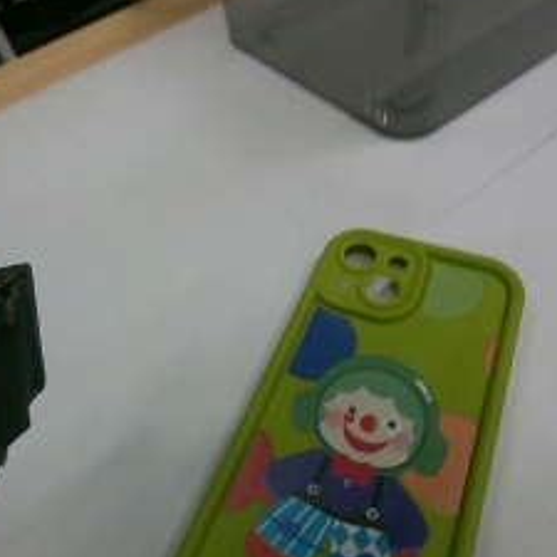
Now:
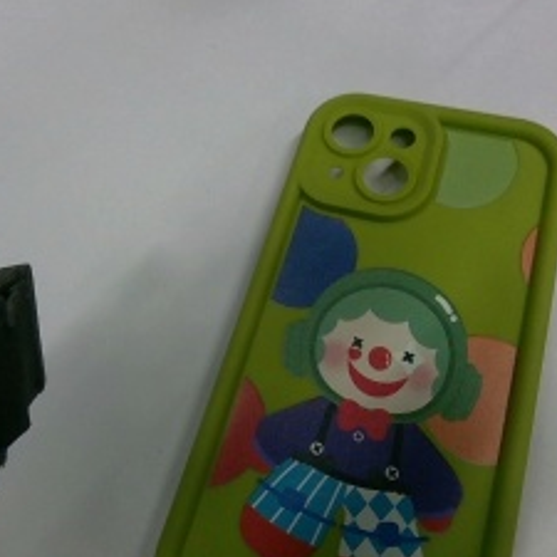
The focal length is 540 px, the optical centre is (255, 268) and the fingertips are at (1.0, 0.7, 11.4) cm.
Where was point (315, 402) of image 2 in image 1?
[315, 453]
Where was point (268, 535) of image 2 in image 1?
[267, 556]
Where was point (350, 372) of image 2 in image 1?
[344, 432]
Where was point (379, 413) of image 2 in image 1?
[365, 465]
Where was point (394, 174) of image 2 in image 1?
[391, 291]
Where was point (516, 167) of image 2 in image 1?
[482, 291]
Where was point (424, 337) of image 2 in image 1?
[405, 411]
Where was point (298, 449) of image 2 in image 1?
[298, 488]
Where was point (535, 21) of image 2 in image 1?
[505, 192]
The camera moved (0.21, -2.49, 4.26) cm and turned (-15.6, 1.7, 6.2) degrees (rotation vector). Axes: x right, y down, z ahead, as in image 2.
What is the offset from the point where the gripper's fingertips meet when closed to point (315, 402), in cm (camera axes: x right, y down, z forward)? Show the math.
Same point in image 1: (315, 453)
Lens distortion: small
Without the rotation = (315, 453) rotated by (15.6, -1.7, -6.2) degrees = (307, 293)
Shift in y = 293 - 402 = -109 px
Pixels from centre = 293 - 268 = 25 px
Depth = (focal length * move down - pixels from centre * move ahead) / shift = (540 * (-2.49) - 25 * 4.26) / (-109) = (-1344.6 - 106.5) / (-109) = -1451.1 / (-109) = 13.3 cm
Right of the camera = (x - centre x) * depth / focal length = (315 - 255) * 13.3 / 540 = 1.5 cm
Down from the camera = (y - centre y) * depth / focal length = (402 - 268) * 13.3 / 540 = 3.3 cm
Offset = (right, down, depth) - fingertips = (1.5, 3.3, 13.3) - (1.0, 0.7, 11.4) = (0.5, 2.6, 1.9) cm
Is that point where the fingertips would close? no
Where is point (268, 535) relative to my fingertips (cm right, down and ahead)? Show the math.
Same point in image 1: (267, 556)
Lens distortion: small
Without the rotation = (267, 556) rotated by (15.6, -1.7, -6.2) degrees = (271, 386)
Shift in y = 386 - 535 = -149 px
Pixels from centre = 386 - 268 = 118 px
Depth = (focal length * move down - pixels from centre * move ahead) / shift = (540 * (-2.49) - 118 * 4.26) / (-149) = (-1344.6 - 502.68) / (-149) = -1847.28 / (-149) = 12.4 cm
Right of the camera = (x - centre x) * depth / focal length = (268 - 255) * 12.4 / 540 = 0.3 cm
Down from the camera = (y - centre y) * depth / focal length = (535 - 268) * 12.4 / 540 = 6.1 cm
Offset = (right, down, depth) - fingertips = (0.3, 6.1, 12.4) - (1.0, 0.7, 11.4) = (-0.7, 5.4, 1.0) cm
Is that point where the fingertips would close? no
